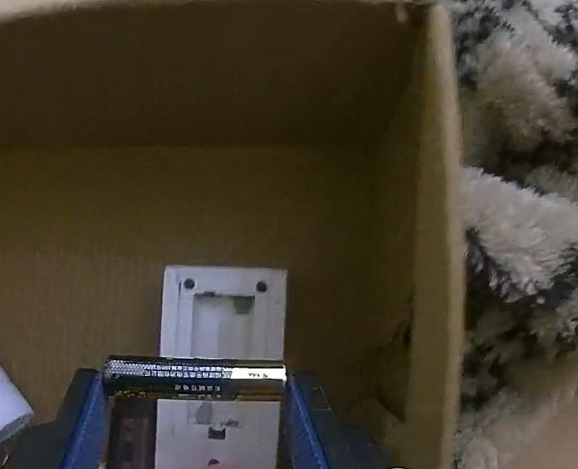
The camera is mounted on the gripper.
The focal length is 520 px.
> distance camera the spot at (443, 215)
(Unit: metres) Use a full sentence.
Relative to the camera, the spot at (443, 215) sits at a depth of 0.104m.
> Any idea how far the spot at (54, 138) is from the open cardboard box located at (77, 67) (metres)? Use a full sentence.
The vector from the spot at (54, 138) to the open cardboard box located at (77, 67) has a length of 0.069m.
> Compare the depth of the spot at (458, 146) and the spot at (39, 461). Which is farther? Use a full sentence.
Between the spot at (458, 146) and the spot at (39, 461), the one lying at greater depth is the spot at (458, 146).
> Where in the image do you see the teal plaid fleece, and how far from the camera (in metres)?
The camera can't see the teal plaid fleece from here.
